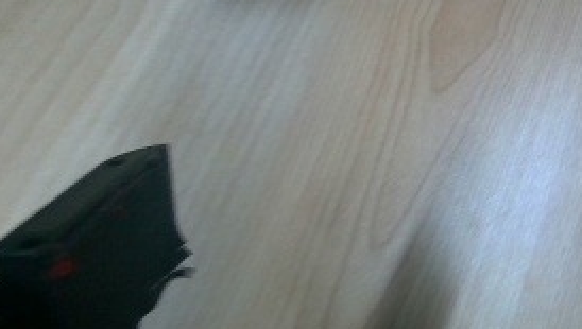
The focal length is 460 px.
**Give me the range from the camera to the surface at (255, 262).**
14.4 cm

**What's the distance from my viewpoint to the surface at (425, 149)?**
15.0 cm

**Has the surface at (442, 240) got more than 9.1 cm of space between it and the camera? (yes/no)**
yes

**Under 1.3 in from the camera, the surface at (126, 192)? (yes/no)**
no

